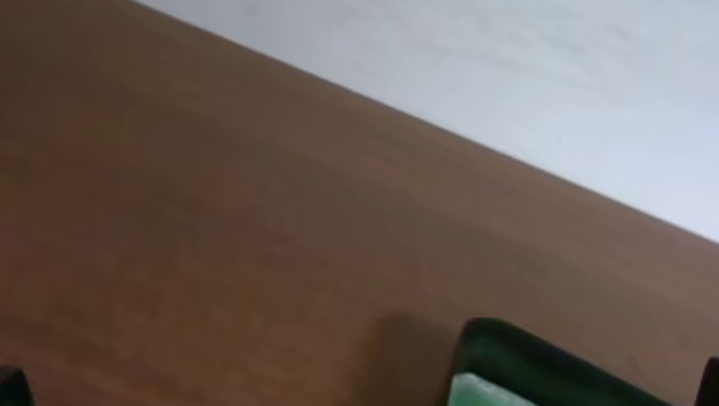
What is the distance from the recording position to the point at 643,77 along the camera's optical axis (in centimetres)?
58.9

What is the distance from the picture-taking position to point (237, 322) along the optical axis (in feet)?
1.113

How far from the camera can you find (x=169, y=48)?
566 millimetres

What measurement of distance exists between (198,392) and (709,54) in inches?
20.07

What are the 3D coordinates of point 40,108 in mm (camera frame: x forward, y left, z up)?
(427, 204, 61)

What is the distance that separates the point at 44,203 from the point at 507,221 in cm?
33.8

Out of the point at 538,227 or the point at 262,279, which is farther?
the point at 538,227

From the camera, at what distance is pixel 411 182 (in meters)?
0.528

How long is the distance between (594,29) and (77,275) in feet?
1.516

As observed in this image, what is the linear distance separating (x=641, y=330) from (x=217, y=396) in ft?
1.046

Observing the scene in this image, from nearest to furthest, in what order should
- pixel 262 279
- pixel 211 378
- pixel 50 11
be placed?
pixel 211 378 → pixel 262 279 → pixel 50 11

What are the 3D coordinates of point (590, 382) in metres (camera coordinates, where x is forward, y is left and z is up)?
(0.351, -0.120, -0.093)

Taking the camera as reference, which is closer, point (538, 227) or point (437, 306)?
point (437, 306)

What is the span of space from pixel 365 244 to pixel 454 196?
12.6 cm

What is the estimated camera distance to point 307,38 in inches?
24.44

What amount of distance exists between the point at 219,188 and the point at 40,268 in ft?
0.423

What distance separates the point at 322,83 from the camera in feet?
2.034

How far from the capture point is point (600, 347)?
44.2 centimetres

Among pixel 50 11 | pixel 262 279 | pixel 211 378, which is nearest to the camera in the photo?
pixel 211 378

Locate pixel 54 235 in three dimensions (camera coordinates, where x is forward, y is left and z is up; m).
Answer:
(0.341, 0.154, -0.016)

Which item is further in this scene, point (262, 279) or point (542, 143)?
point (542, 143)

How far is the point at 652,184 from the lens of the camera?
64.1cm

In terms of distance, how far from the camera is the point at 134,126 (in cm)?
44.9
